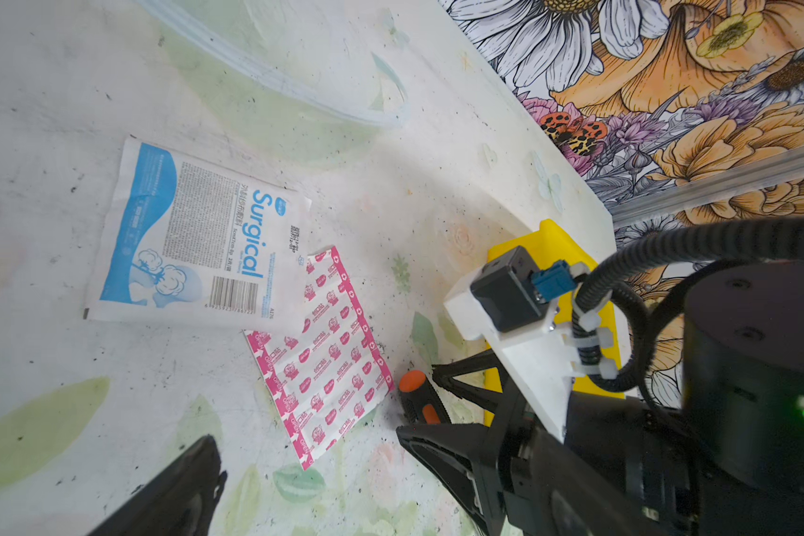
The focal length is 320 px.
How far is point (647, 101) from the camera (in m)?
0.57
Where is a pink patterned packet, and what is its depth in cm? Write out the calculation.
Location: (324, 369)
Opposite edges: (265, 381), (372, 335)
Size in the image = sqrt((372 - 265)**2 + (381 - 335)**2) = 116 px
Real size ~ 8.5 cm
Depth = focal length * real size / size in the image = 320 * 8.5 / 116 = 23.4 cm
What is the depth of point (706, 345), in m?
0.11
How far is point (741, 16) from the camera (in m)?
0.44
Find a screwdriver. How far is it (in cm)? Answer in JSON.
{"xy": [422, 405], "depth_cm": 24.0}
